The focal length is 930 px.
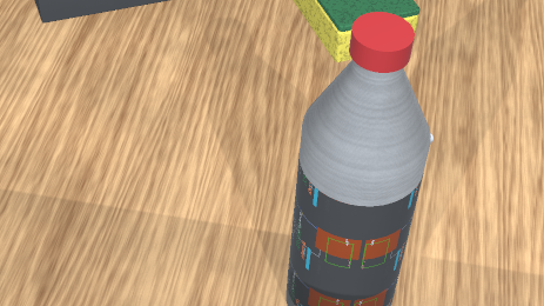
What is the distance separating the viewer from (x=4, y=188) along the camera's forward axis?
25.53 inches

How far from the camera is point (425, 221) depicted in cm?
64.4

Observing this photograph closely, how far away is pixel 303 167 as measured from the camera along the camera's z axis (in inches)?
19.38

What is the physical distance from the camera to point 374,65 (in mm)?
436

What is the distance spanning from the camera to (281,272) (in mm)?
609

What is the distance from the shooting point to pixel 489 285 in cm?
60.8

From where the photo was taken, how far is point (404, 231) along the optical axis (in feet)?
1.688

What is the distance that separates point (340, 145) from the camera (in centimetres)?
46.2

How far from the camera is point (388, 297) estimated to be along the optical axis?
1.832ft
